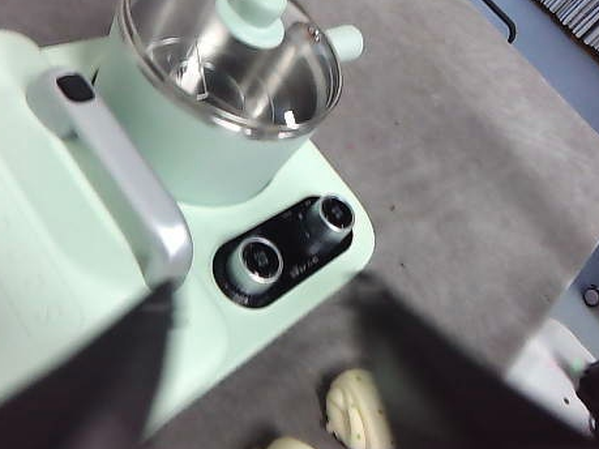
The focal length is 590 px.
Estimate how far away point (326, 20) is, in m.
0.74
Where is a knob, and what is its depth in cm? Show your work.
Pixel: (255, 263)
Edges: (235, 284), (274, 245)
Size in pixels = √((274 - 235)² + (284 - 245)²) = 55 px
True size ≈ 3.6 cm
Depth = focal length · true size / size in pixels = 590 · 3.6 / 55 = 38.6 cm
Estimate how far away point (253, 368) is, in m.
0.42
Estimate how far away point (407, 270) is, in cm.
54.4
